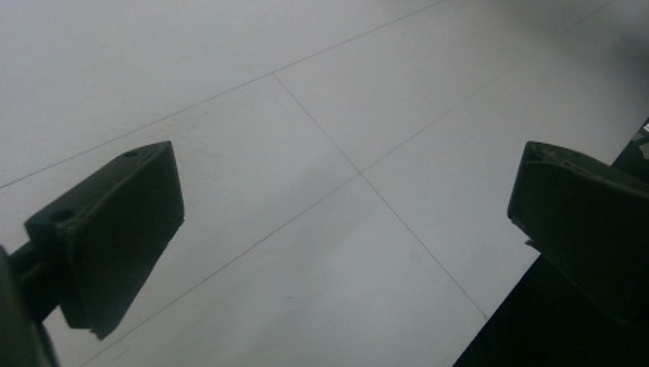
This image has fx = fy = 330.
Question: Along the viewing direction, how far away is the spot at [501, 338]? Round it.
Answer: about 7 inches

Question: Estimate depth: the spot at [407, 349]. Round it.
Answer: about 6 inches

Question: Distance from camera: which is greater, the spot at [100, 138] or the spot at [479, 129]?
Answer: the spot at [479, 129]

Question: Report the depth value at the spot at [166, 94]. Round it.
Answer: about 8 inches

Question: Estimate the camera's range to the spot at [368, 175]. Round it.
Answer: about 8 inches

